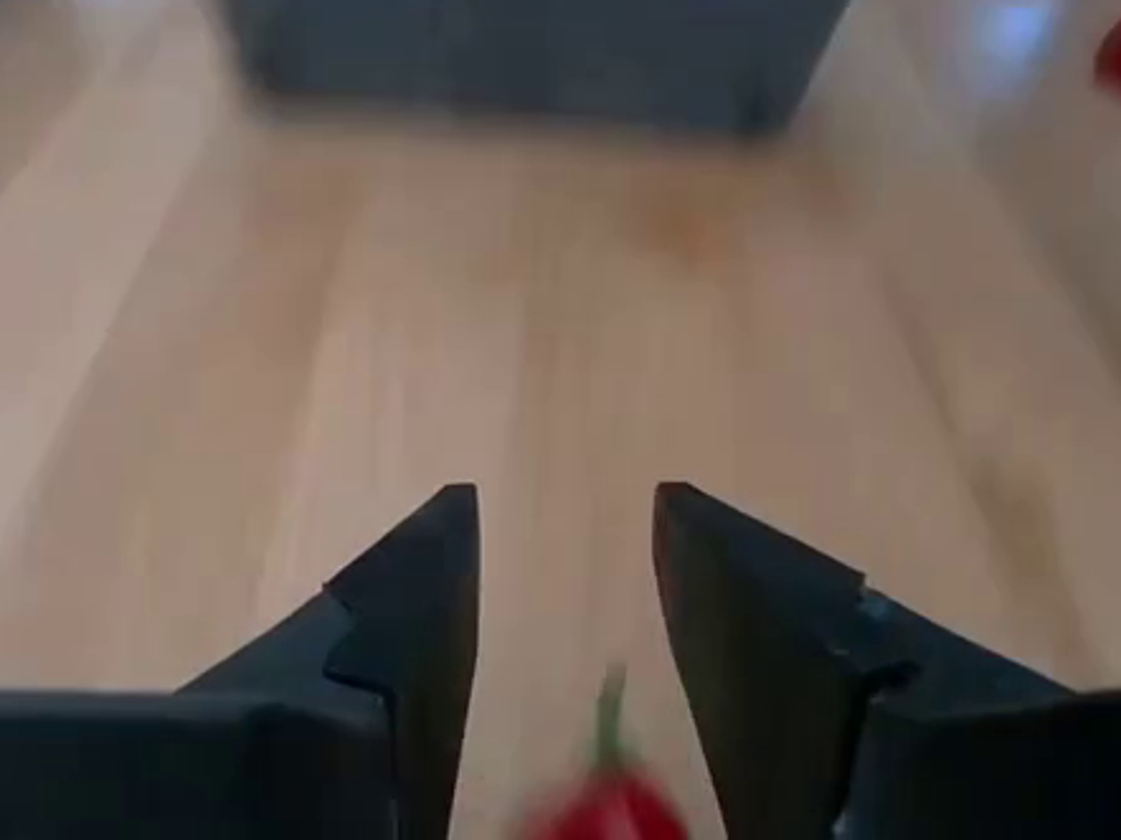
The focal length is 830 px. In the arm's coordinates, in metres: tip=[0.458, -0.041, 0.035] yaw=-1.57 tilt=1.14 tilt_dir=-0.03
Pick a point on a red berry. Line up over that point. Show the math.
Red berry: at (609, 800)
Going straight down, the gripper lands at: (538, 672)
Offset right in the picture ≈ 0.010 m
Offset up in the picture ≈ -0.020 m
Picture right, in the arm's axes = (cos(yaw), sin(yaw)) = (cos(-1.57), sin(-1.57)) = (0.001, -1.000)
Picture up, in the arm's axes = (-sin(yaw), cos(yaw)) = (1.000, 0.001)
Move = offset right · picture right + offset up · picture up = 0.010 · (0.001, -1.000) + (-0.020) · (1.000, 0.001) = (-0.020, -0.010) m
Target = tip + move = (0.458, -0.041) + (-0.020, -0.010) = (0.438, -0.051) m
Length of the move = √((-0.020)² + (-0.010)²) = 0.022 m
Lined up before moving (within 0.02 m)? 0.022 ≥ 0.02, so no
